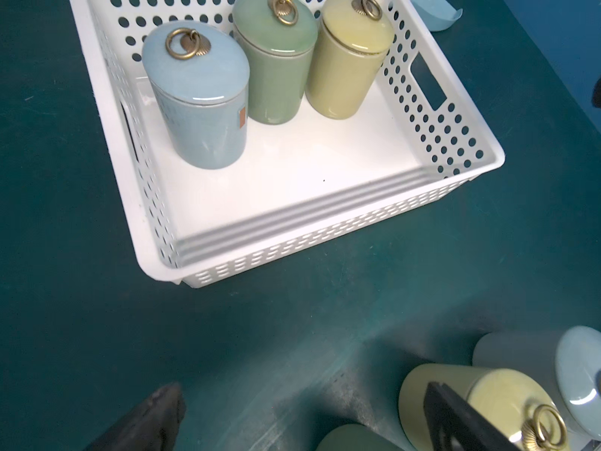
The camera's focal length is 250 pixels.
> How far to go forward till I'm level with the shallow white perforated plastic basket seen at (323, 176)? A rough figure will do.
approximately 23 cm
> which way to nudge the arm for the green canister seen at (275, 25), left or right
left
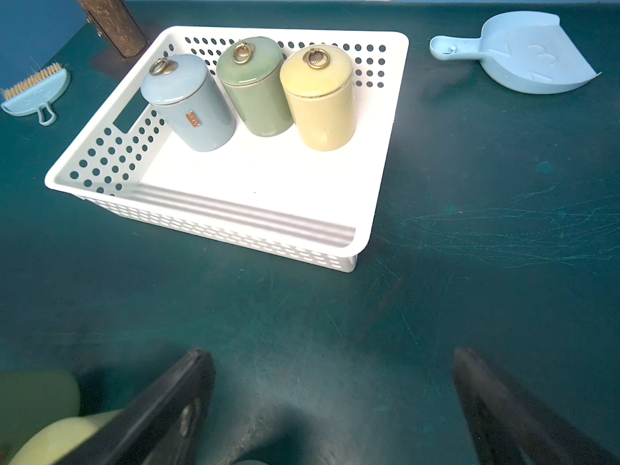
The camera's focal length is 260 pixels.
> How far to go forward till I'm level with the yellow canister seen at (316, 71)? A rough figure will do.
approximately 25 cm
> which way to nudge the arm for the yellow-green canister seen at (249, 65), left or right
left
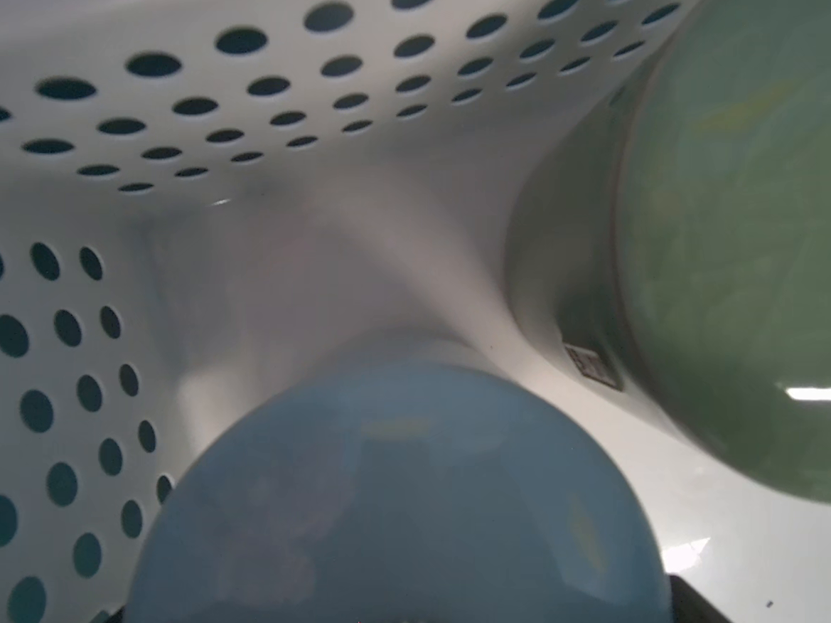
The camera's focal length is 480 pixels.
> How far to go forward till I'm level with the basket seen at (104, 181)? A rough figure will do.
approximately 5 cm
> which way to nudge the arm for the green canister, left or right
right
